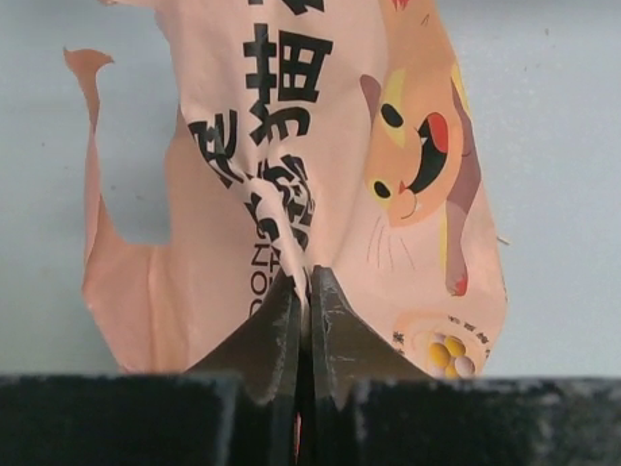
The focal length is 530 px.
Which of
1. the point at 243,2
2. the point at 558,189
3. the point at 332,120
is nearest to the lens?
the point at 243,2

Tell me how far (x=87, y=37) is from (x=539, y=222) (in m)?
0.28

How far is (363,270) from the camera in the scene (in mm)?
172

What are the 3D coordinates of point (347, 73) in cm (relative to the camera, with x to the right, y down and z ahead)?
(1.0, -4.5, 14.5)

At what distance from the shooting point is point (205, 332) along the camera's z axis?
0.16m

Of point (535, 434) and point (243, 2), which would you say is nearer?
point (535, 434)

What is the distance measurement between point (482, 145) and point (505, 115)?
0.02 m

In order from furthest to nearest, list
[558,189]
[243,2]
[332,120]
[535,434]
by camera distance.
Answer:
[558,189], [332,120], [243,2], [535,434]

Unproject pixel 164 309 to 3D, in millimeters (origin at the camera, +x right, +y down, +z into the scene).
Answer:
(-48, 25, 175)

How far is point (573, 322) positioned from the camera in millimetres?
284

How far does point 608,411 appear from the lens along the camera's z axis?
0.109 feet

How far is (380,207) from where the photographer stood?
18.2 centimetres

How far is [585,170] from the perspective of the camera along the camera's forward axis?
0.29 m

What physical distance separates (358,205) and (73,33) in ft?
0.74

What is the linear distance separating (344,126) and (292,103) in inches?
0.82

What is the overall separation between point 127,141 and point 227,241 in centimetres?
17.4

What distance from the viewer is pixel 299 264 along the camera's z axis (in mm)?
128

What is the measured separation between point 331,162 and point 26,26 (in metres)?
0.25

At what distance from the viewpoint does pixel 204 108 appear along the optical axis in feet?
0.43

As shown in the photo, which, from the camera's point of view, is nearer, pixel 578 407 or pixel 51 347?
pixel 578 407

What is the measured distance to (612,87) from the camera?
29.0cm

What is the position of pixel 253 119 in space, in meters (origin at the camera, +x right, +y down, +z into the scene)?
(-0.014, -0.028, 0.127)

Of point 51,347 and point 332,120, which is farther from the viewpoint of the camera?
point 51,347
